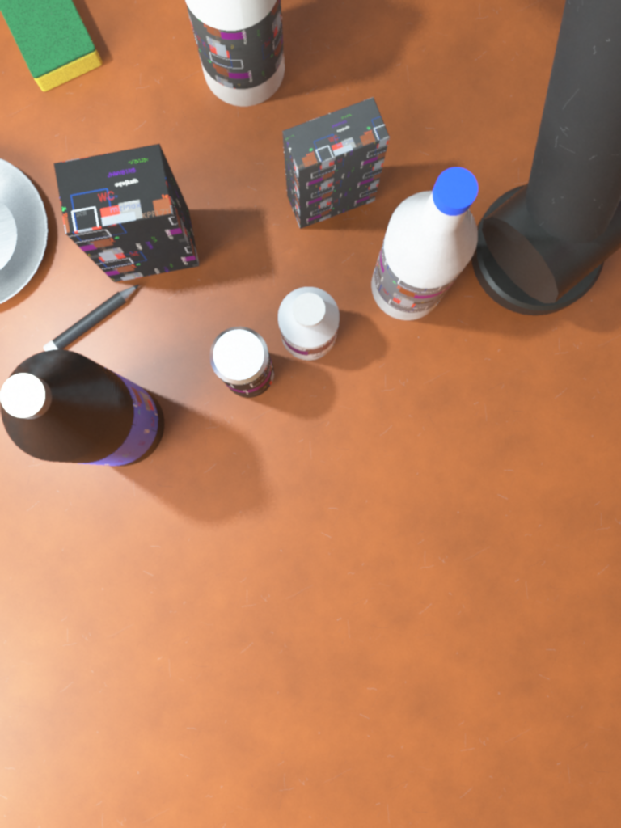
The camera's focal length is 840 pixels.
The distance from the can located at (242, 361) to pixel (525, 266) is 11.0 inches.
Comparing the box located at (127, 213) with pixel (272, 93), the object at greater depth is pixel (272, 93).
By my estimate, the bottle located at (308, 323) is 30.1 inches from the camera.
Between pixel (520, 165) and pixel (525, 266), the one closer to the camera is pixel (525, 266).
The camera depth at the can located at (242, 361) is 29.7 inches.
Comparing pixel (337, 192) and pixel (579, 119), the smaller distance from the camera belongs to pixel (579, 119).
Straight-line distance, pixel (29, 450) to the box located at (127, 213): 8.7 inches.
